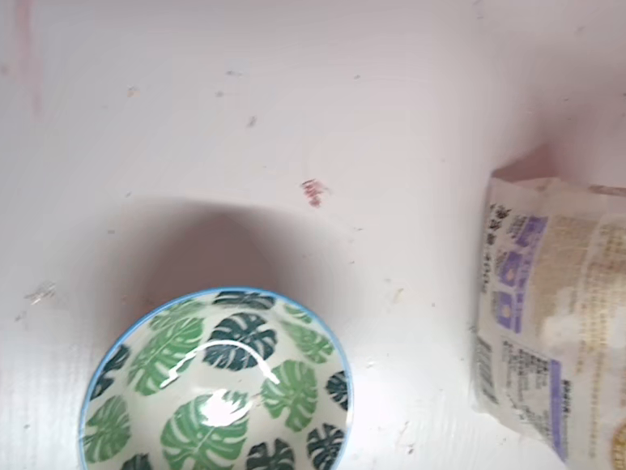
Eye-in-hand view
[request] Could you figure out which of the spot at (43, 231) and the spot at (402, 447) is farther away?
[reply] Between the spot at (43, 231) and the spot at (402, 447), the object deeper in the scene is the spot at (402, 447).
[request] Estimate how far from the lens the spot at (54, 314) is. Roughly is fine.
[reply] The camera is separated from the spot at (54, 314) by 29 cm.
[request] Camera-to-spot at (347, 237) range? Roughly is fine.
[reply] The scene depth at the spot at (347, 237) is 33 cm.
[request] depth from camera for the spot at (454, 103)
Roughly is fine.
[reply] The spot at (454, 103) is at a depth of 33 cm.
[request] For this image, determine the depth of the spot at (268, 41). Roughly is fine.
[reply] The depth of the spot at (268, 41) is 30 cm.
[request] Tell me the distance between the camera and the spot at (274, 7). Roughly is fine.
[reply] In camera coordinates, the spot at (274, 7) has a depth of 30 cm.
